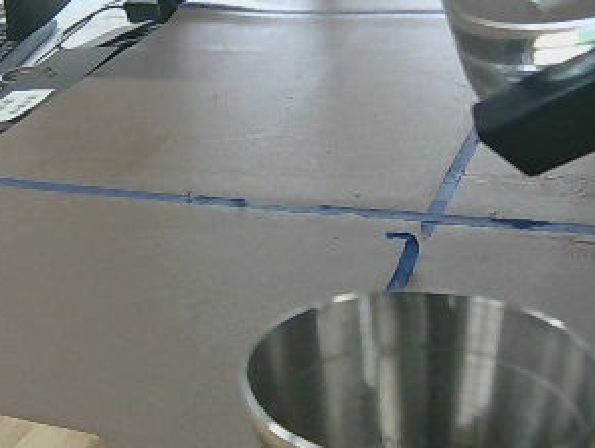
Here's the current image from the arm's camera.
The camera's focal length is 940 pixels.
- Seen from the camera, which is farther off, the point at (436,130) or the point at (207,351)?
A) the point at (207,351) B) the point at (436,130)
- B
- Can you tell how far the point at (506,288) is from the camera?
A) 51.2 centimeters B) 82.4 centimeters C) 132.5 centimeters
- A
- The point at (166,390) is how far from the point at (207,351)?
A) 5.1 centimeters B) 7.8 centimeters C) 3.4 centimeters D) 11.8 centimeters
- C
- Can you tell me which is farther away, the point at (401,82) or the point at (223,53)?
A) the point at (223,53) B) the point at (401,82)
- A
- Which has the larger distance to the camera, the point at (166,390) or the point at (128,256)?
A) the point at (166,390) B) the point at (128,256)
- B
